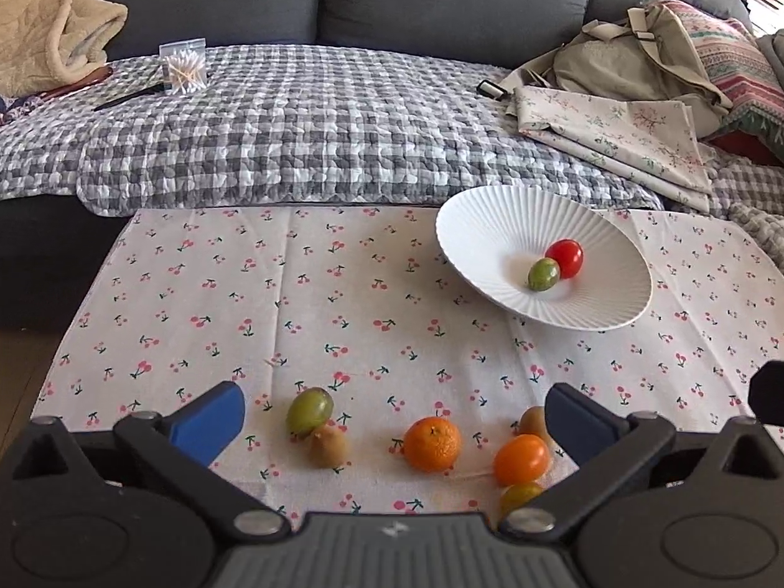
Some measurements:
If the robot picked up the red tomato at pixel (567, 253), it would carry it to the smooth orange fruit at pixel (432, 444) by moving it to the left in the frame.
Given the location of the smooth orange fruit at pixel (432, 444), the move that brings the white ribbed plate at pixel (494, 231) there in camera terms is 0.078 metres left, 0.150 metres down and 0.189 metres back.
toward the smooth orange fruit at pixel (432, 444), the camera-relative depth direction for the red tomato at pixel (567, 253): closer
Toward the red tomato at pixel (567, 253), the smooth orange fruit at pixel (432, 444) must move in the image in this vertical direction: up.
